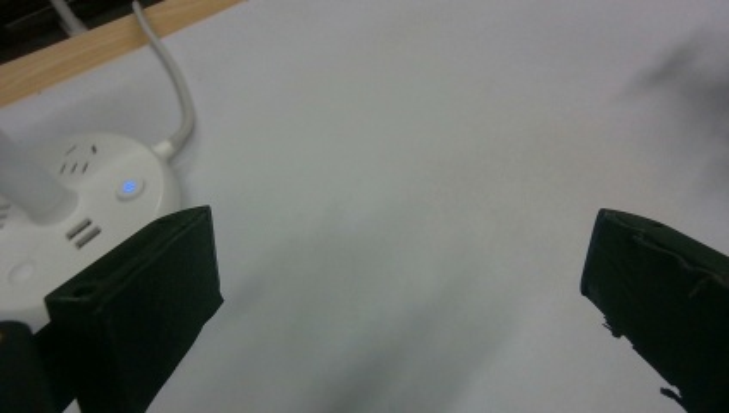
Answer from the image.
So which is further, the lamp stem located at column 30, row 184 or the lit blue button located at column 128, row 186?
The lit blue button
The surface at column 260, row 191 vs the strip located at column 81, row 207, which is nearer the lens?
The strip located at column 81, row 207
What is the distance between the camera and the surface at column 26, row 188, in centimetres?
17.8 cm
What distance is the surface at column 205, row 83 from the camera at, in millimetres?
305 mm
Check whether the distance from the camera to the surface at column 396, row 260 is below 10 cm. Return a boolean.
False
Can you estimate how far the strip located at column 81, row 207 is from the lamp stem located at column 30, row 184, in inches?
1.0 in
